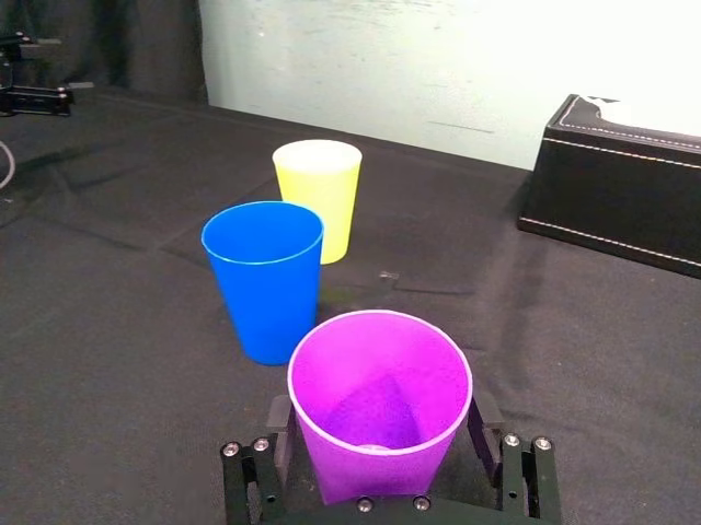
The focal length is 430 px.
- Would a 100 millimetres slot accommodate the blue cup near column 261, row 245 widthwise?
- yes
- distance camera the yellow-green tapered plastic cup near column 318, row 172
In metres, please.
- about 0.287 metres
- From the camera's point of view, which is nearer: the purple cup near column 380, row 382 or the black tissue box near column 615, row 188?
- the purple cup
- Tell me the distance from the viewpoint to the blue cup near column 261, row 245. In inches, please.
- about 10.4 inches
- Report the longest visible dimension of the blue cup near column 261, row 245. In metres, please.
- about 0.095 metres
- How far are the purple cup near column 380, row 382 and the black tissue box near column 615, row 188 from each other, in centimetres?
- about 26.8 centimetres
